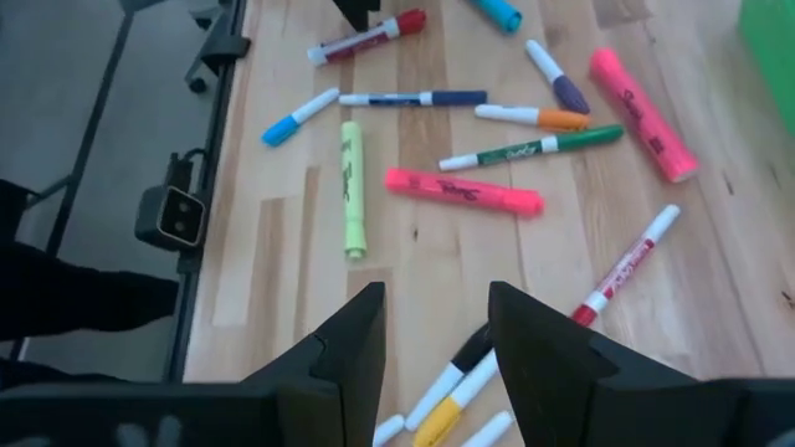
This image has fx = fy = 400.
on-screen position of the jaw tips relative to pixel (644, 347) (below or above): Above.
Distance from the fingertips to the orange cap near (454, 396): 17.5 centimeters.
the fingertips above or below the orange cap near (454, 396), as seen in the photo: Above.
